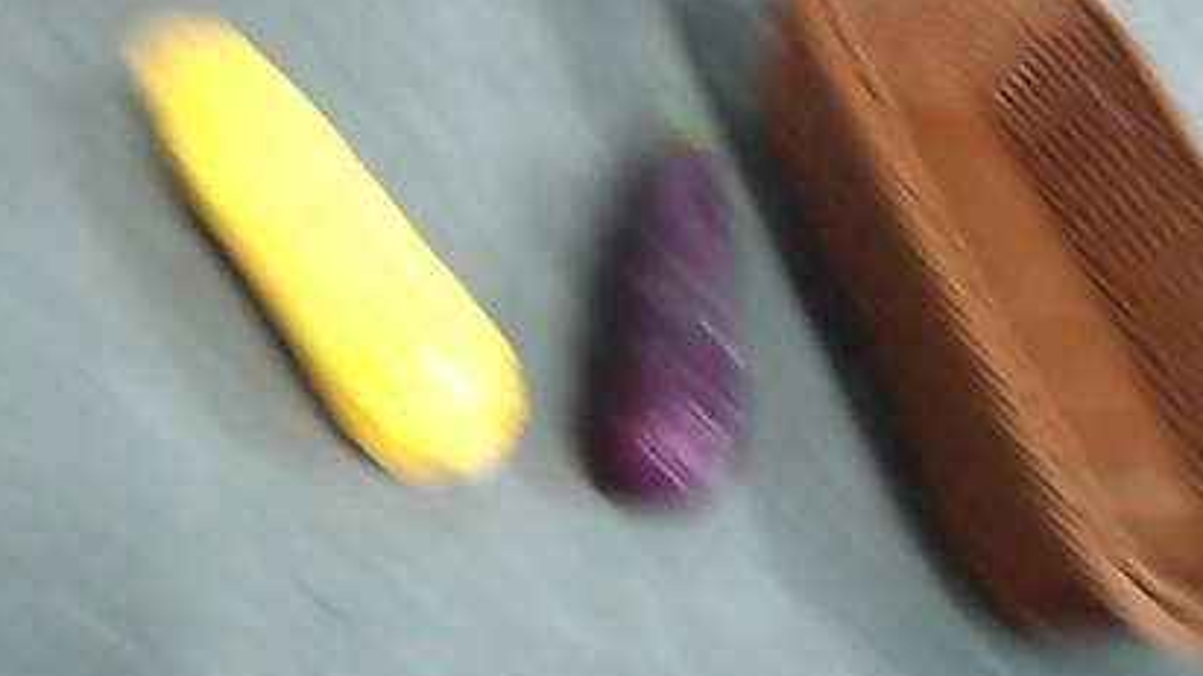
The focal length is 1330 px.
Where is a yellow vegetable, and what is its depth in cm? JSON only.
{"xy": [408, 364], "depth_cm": 30.7}
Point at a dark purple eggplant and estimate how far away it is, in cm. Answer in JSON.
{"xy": [668, 402], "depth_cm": 34.8}
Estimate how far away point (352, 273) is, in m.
0.32
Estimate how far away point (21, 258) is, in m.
0.32
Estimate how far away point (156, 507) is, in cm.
29.8
